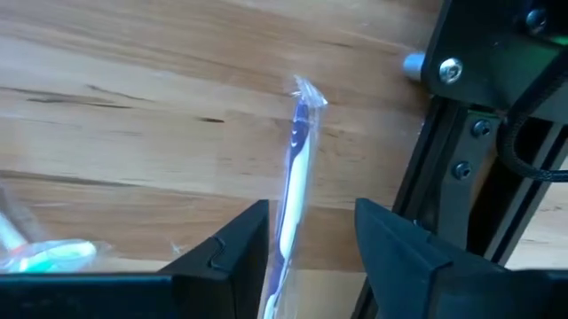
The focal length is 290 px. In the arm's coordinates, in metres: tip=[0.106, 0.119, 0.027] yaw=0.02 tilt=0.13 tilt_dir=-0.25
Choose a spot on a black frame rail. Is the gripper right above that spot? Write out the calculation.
Black frame rail: pixel (461, 133)
Where the gripper would land: (302, 168)
Error right in the picture ≈ 0.061 m
Error up in the picture ≈ 0.024 m
Picture right, in the arm's axes = (cos(yaw), sin(yaw)) = (cos(0.02), sin(0.02)) = (1.000, 0.020)
Picture up, in the arm's axes = (-sin(yaw), cos(yaw)) = (-0.020, 1.000)
Move = error right · picture right + error up · picture up = 0.061 · (1.000, 0.020) + 0.024 · (-0.020, 1.000) = (0.061, 0.025) m
New position = tip + move = (0.106, 0.119) + (0.061, 0.025) = (0.167, 0.144) m
Length of the move = √(0.061² + 0.025²) = 0.066 m
Lined up (within 0.02 m)? 0.066 ≥ 0.02, so no
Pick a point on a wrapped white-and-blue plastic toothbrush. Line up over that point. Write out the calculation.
Wrapped white-and-blue plastic toothbrush: pixel (293, 185)
Where the gripper would land: (302, 168)
Error right in the picture ≈ -0.004 m
Error up in the picture ≈ -0.009 m
Picture right, in the arm's axes = (cos(yaw), sin(yaw)) = (cos(0.02), sin(0.02)) = (1.000, 0.020)
Picture up, in the arm's axes = (-sin(yaw), cos(yaw)) = (-0.020, 1.000)
Move = error right · picture right + error up · picture up = -0.004 · (1.000, 0.020) + (-0.009) · (-0.020, 1.000) = (-0.004, -0.009) m
New position = tip + move = (0.106, 0.119) + (-0.004, -0.009) = (0.102, 0.110) m
Length of the move = √((-0.004)² + (-0.009)²) = 0.010 m
Lined up before the move (within 0.02 m)? 0.010 < 0.02, so yes
